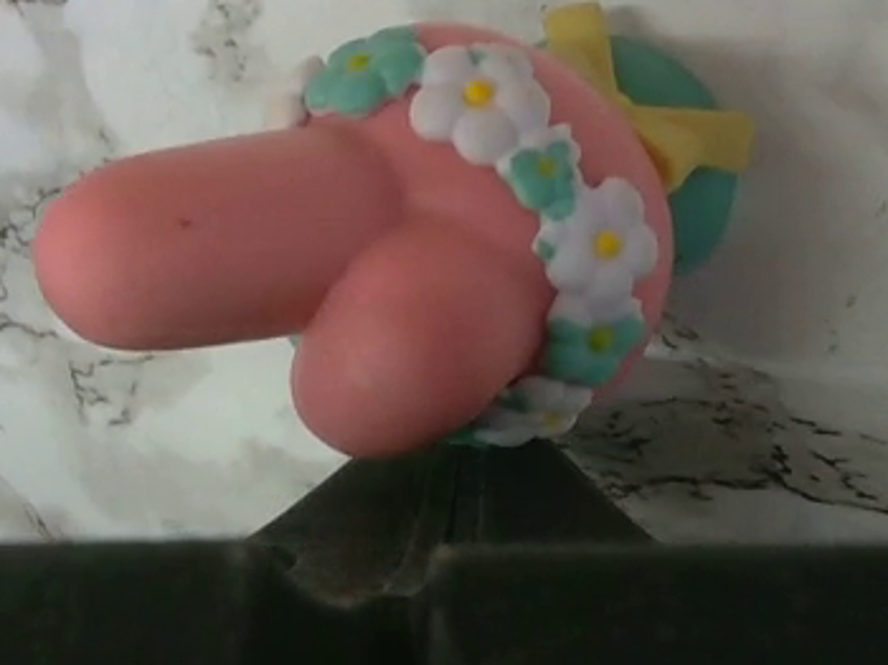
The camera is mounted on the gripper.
- How far is the small pink toy @ (468, 206) from where the picture was taken, in inches? Roughly is fine. Leave out the unit.
= 3
- Does the small pink toy @ (468, 206) stretch wider than 3 inches?
= No.
